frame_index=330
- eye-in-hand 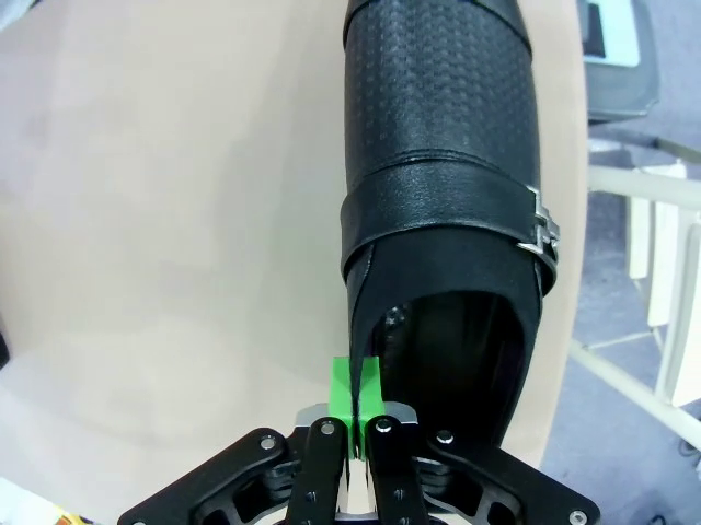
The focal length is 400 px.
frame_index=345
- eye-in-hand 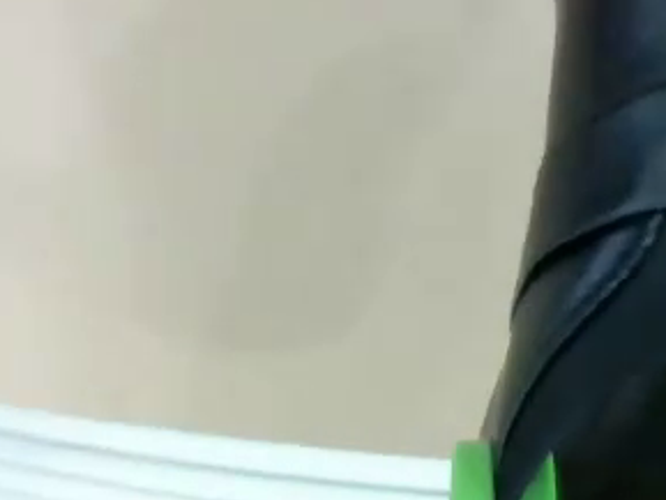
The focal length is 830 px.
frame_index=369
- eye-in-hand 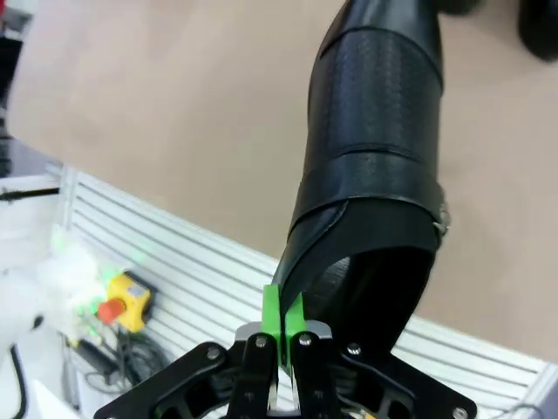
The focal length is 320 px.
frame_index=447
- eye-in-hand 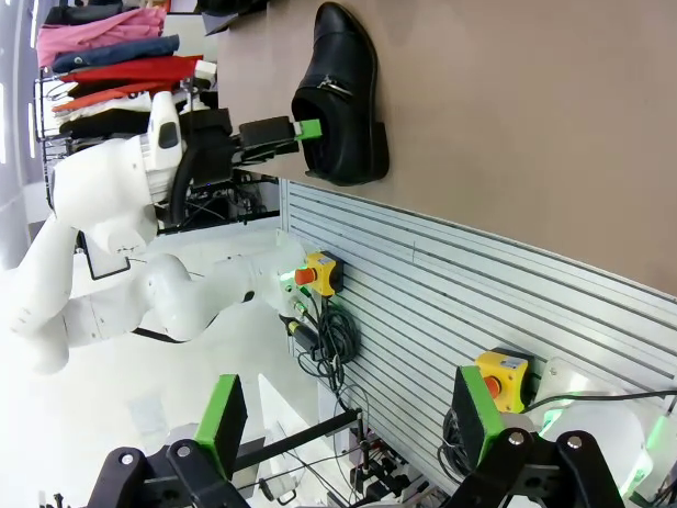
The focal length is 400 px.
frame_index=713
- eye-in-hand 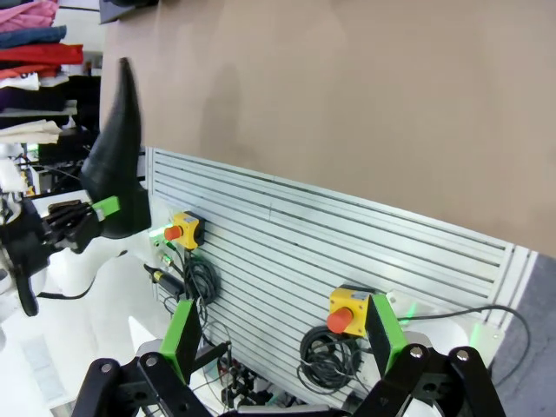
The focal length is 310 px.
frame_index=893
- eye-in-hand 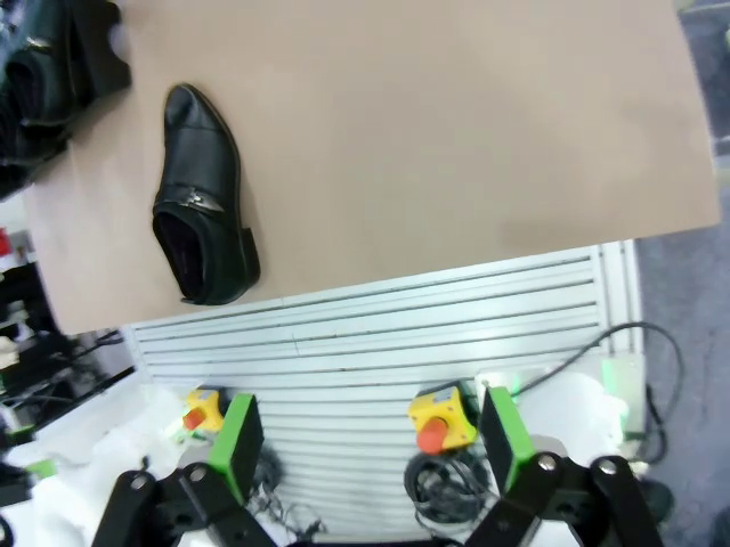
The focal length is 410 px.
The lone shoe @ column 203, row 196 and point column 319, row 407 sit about 45cm from each other.
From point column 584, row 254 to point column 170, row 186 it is 50cm.
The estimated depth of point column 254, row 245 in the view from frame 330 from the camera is 22cm.
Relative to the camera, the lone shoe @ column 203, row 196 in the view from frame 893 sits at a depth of 42cm.
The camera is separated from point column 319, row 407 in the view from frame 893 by 72cm.
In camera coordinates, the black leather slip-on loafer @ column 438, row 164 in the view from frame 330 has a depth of 11cm.
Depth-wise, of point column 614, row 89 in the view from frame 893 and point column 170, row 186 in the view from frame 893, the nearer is point column 614, row 89 in the view from frame 893.
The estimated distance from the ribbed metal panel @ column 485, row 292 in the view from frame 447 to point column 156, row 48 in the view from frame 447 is 186cm.
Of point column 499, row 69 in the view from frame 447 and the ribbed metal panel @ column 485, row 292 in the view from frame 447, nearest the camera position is point column 499, row 69 in the view from frame 447.
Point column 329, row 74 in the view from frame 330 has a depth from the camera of 18cm.
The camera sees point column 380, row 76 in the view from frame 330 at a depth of 12cm.
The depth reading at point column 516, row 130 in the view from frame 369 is 23cm.
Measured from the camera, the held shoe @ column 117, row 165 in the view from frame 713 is 40cm away.
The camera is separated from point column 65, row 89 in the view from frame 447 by 151cm.
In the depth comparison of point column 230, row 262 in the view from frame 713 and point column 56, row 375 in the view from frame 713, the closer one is point column 230, row 262 in the view from frame 713.
